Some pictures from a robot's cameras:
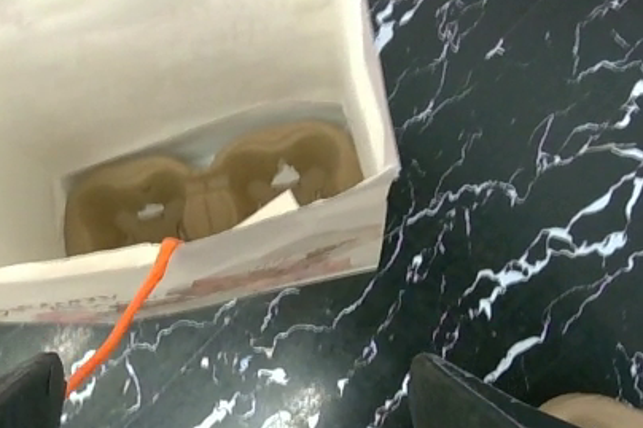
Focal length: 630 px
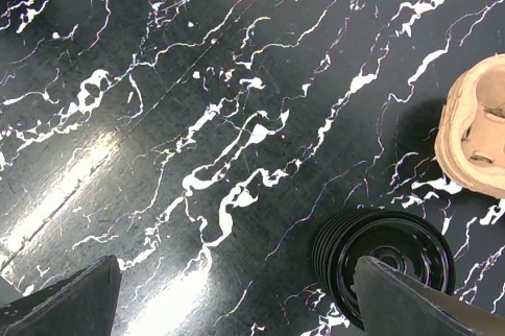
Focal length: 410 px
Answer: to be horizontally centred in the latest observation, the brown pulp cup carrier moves left.
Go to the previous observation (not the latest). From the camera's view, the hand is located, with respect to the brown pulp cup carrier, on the right.
